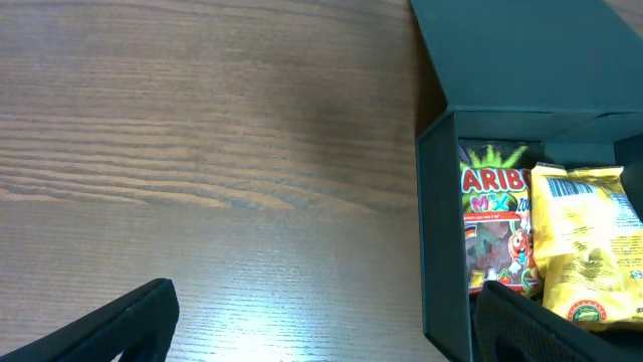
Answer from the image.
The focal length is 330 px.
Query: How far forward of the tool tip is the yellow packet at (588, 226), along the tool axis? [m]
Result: 0.153 meters
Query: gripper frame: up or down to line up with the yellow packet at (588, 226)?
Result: down
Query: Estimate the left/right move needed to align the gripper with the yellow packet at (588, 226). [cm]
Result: right: 21.8 centimeters
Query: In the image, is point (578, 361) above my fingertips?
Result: no
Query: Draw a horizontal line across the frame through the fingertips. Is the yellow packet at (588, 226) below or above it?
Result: above
